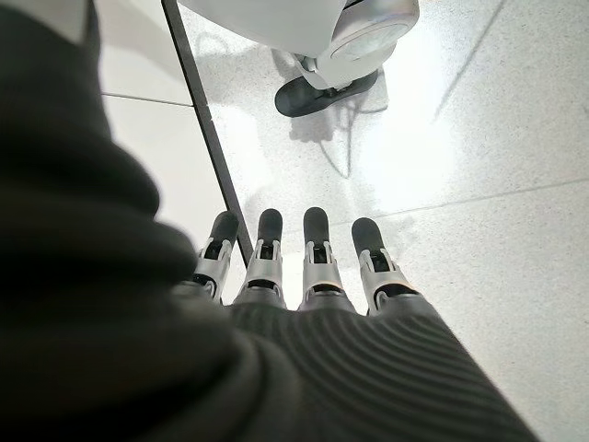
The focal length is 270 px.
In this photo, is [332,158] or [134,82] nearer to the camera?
[134,82]

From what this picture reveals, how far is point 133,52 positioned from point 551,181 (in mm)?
681

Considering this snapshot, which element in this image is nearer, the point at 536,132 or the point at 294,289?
the point at 536,132

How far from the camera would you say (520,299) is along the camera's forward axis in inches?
19.37

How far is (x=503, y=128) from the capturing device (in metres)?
0.437

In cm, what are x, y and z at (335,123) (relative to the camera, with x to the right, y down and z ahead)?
(12.1, -19.0, 52.6)

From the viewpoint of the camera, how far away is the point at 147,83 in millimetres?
422

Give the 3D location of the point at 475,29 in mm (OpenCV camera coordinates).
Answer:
(313, -297, 418)

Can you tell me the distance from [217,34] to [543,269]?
0.740 m

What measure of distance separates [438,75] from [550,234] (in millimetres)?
323

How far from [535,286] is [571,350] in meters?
0.145

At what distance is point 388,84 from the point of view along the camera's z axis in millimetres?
479

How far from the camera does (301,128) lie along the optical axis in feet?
1.788

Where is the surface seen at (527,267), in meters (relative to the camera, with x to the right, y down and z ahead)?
(0.446, 0.078, 0.475)

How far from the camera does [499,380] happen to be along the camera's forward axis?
538 millimetres

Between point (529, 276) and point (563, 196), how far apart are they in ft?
0.476

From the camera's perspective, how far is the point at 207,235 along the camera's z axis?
48.3cm

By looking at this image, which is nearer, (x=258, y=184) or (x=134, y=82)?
(x=134, y=82)

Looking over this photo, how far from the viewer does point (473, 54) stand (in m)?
0.427

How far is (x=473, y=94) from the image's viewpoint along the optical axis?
44.0cm

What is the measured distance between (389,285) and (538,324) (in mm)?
622
